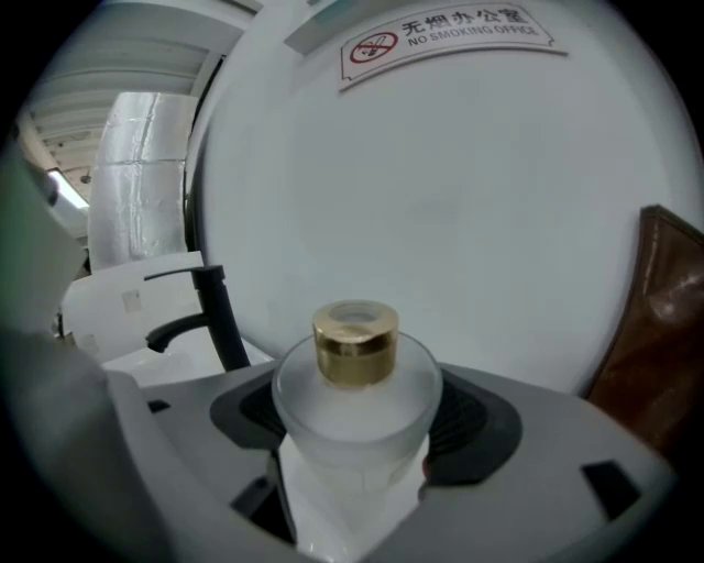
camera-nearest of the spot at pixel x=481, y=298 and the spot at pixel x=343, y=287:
spot at pixel x=481, y=298
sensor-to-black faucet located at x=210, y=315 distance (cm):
17
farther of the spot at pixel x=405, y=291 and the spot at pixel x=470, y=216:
spot at pixel x=405, y=291
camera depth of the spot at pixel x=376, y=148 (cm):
13
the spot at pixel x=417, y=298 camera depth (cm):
14
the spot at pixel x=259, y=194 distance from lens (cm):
25
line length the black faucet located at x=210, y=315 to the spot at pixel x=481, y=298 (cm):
29
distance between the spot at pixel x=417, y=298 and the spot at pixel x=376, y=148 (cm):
14
